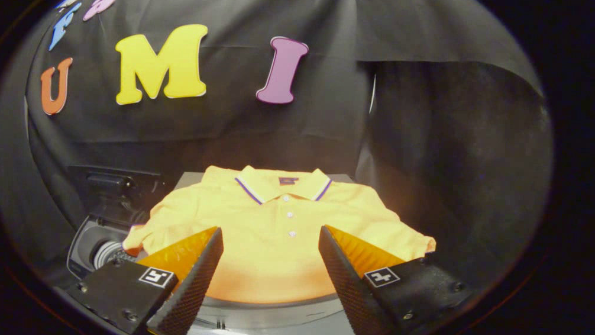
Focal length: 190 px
the bright yellow short-sleeved polo shirt at (274, 229) distance from lens ... 236 millimetres
camera range to point (212, 225) ... 219 millimetres
the black cloth wall at (422, 147) depth from viewpoint ... 476 millimetres
depth reading for point (217, 48) ... 468 millimetres
camera range to point (263, 221) ... 248 millimetres
depth to point (351, 211) ... 277 millimetres
camera range to point (271, 181) ... 351 millimetres
closer to viewer point (291, 274) vs point (224, 60) ... point (291, 274)
